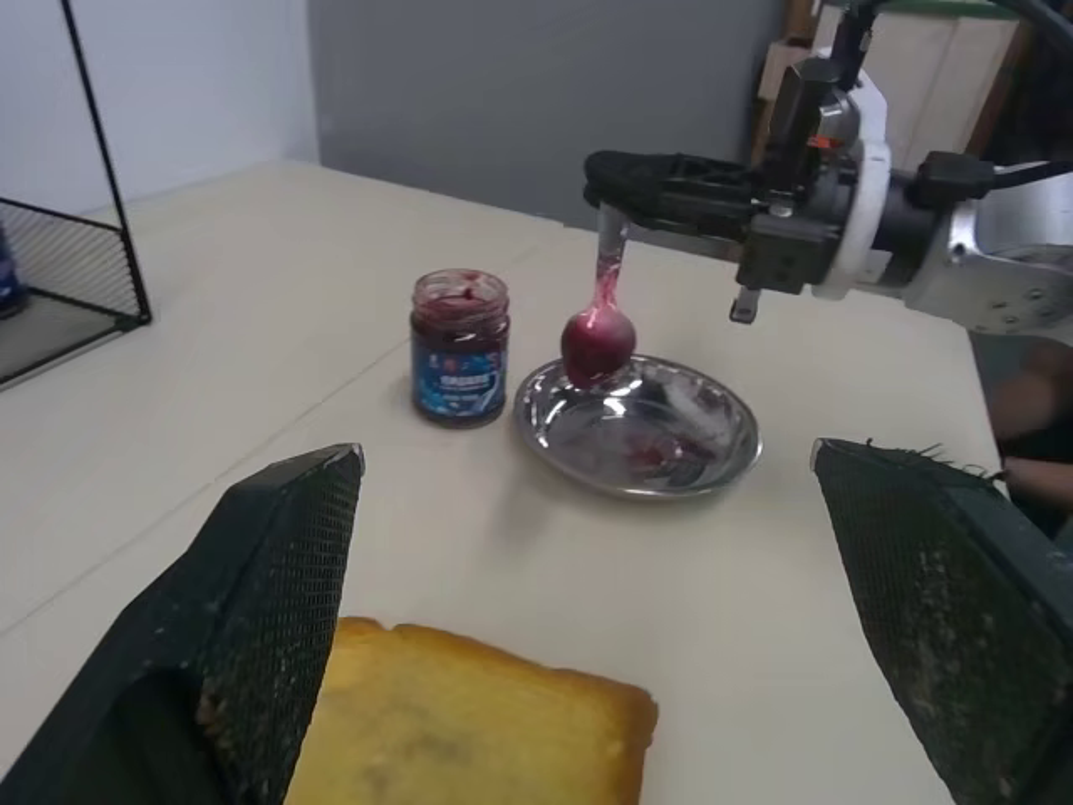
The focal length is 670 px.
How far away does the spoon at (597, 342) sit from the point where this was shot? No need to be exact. ~28 centimetres
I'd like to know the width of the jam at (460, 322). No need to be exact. ~5 centimetres
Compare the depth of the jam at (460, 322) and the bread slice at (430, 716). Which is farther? the jam
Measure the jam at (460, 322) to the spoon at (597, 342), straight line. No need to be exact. ~10 centimetres
